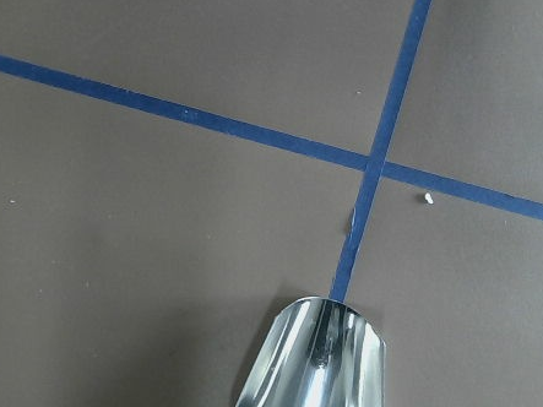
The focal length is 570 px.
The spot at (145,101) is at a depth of 35.5 centimeters.
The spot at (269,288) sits 36.1 centimeters from the camera.
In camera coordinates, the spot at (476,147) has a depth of 35.6 centimeters.
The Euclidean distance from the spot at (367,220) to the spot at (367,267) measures 3.1 centimeters.
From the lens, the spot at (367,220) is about 35.8 centimeters away.
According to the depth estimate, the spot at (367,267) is 36.0 centimeters from the camera.
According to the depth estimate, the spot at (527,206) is 35.7 centimeters from the camera.
